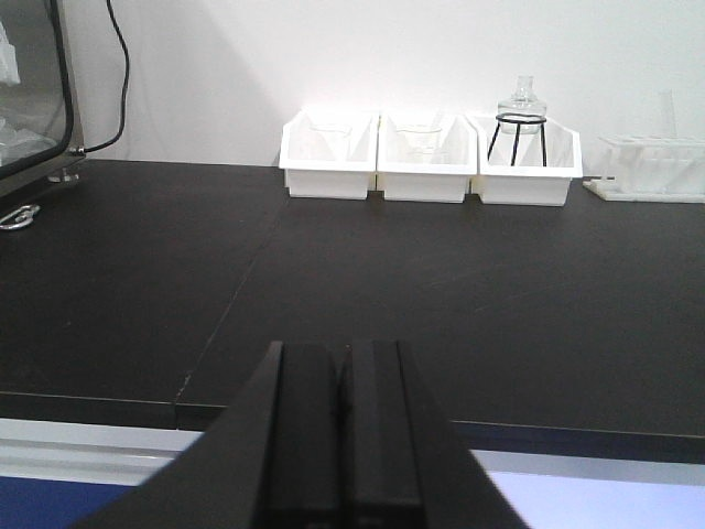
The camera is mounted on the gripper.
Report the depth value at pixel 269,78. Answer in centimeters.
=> 103.1
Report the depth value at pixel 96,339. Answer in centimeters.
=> 48.7
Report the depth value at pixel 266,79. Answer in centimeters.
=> 103.2
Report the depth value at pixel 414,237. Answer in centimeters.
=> 73.2
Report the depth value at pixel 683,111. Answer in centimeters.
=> 101.1
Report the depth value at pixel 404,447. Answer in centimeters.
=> 8.0
